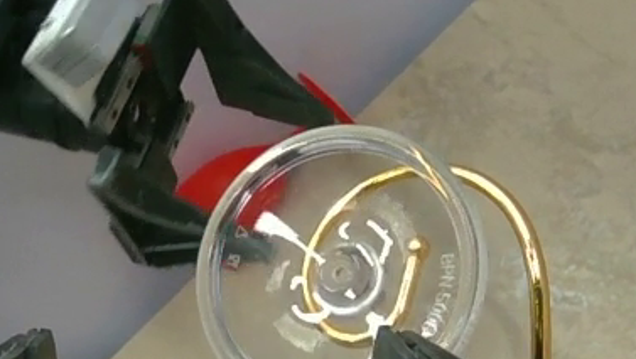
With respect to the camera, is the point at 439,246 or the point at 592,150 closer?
the point at 439,246

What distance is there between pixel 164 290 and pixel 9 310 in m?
0.143

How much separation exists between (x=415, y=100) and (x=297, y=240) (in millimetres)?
478

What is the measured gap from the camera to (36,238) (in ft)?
1.921

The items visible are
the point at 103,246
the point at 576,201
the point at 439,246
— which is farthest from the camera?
the point at 103,246

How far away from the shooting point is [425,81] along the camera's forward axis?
25.56 inches

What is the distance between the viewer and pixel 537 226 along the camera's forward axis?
537mm

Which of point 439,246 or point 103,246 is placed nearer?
point 439,246

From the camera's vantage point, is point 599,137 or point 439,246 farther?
point 599,137

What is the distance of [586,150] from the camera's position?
54.7 cm

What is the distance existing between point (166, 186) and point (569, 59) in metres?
0.350

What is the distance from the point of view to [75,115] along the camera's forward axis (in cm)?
36.2

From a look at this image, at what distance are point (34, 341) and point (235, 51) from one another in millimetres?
312

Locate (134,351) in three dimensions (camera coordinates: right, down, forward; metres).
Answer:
(-0.171, 0.160, 0.662)

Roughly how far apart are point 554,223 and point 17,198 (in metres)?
0.402

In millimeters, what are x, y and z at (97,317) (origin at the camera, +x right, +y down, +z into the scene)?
(-206, 129, 661)

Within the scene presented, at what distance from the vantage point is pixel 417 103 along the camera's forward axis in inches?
25.26

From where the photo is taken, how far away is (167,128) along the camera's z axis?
41.9 centimetres

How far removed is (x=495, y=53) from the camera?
62.8cm

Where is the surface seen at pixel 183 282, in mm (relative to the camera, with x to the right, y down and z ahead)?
(-128, 97, 681)

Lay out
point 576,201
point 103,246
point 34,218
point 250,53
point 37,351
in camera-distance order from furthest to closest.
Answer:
point 103,246, point 34,218, point 576,201, point 250,53, point 37,351

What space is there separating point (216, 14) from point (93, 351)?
40.8 cm

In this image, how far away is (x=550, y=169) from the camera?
0.553 metres
